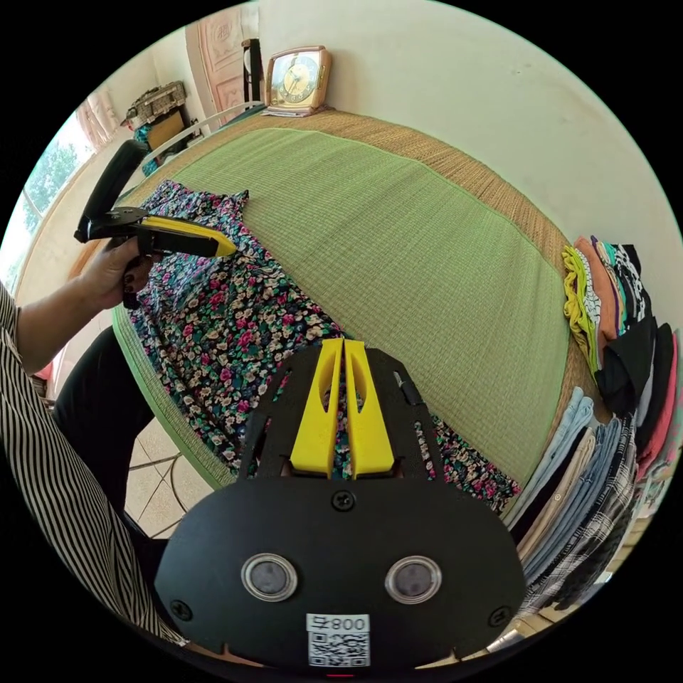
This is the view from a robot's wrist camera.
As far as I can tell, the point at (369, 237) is 29.7 cm from the camera.
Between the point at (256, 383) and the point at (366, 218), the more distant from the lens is the point at (366, 218).
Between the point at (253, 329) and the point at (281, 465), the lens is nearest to the point at (281, 465).
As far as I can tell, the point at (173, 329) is 22.3 cm from the camera.
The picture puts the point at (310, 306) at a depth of 24.4 cm.
